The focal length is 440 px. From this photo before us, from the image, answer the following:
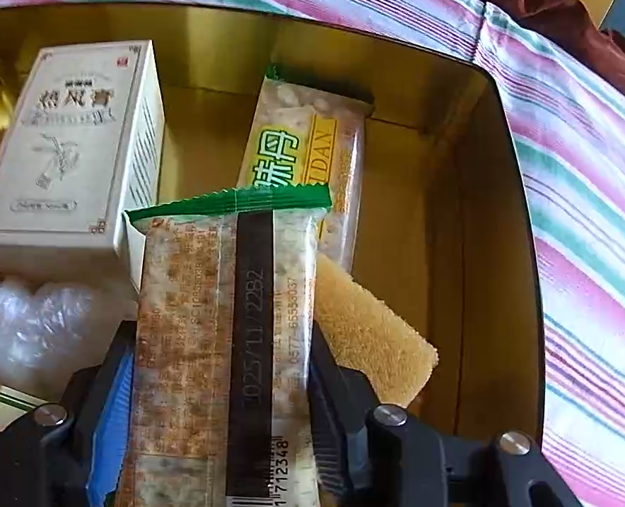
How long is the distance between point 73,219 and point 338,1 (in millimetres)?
239

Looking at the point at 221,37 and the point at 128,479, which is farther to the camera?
the point at 221,37

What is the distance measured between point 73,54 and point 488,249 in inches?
7.21

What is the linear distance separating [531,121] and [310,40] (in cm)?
16.2

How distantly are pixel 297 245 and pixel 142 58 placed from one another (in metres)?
0.099

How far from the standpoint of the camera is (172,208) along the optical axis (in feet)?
0.372

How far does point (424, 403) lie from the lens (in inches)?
6.34

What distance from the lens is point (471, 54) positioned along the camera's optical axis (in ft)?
0.864

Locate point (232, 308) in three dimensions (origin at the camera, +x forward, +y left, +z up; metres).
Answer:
(0.105, 0.019, -0.014)

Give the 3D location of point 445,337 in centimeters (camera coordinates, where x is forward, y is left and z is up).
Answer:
(17.2, -5.6, -3.5)

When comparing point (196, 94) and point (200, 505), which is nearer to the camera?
point (200, 505)

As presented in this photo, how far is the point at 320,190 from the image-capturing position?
4.94 inches

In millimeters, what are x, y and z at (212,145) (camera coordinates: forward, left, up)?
(192, 45, 50)

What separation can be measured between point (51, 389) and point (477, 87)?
0.204m

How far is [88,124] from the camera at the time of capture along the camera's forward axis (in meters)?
0.127

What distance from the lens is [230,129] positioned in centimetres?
19.7

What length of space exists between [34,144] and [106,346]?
0.237 ft

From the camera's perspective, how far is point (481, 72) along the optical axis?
17.2 centimetres

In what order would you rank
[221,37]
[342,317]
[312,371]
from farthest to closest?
[221,37] → [342,317] → [312,371]

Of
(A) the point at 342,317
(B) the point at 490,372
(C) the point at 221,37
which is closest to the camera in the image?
(A) the point at 342,317

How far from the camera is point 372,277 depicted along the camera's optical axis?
179 mm

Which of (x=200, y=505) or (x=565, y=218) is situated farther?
(x=565, y=218)

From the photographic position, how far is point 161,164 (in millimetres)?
177
